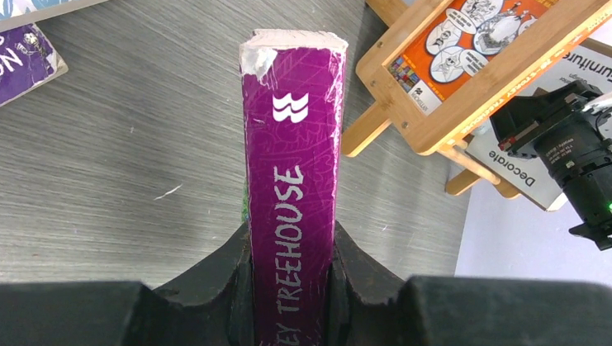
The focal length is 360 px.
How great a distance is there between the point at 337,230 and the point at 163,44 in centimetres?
22.0

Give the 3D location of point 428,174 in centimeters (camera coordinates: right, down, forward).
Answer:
(21.0, 0.3, 61.9)

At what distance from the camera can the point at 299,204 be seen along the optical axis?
0.089m

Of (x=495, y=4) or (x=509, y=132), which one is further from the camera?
(x=509, y=132)

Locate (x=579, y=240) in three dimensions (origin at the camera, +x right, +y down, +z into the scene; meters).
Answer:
(0.505, 0.125, 0.663)

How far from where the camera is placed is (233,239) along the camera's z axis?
11.2 cm

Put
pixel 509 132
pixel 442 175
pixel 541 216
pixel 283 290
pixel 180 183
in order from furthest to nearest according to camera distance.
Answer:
pixel 541 216
pixel 442 175
pixel 509 132
pixel 180 183
pixel 283 290

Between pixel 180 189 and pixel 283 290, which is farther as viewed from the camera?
pixel 180 189

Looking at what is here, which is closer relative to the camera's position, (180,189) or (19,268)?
(19,268)

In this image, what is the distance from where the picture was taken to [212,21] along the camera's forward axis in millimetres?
296

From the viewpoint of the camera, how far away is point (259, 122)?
81 millimetres

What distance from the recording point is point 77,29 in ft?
0.740

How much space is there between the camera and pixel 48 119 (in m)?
0.218

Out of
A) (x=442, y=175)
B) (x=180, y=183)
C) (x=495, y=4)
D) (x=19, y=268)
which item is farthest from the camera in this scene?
(x=442, y=175)

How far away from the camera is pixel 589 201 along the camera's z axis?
0.355m

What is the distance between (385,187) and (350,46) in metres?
0.203

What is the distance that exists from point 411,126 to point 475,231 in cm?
51.1

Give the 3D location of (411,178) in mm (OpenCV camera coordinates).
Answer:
(169, 9, 577)

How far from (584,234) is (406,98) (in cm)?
22.2

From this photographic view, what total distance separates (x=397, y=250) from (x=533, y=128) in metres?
0.263

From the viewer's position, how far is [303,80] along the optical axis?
0.253 ft

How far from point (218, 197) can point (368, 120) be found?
0.192 m

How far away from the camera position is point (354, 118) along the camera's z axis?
0.453m
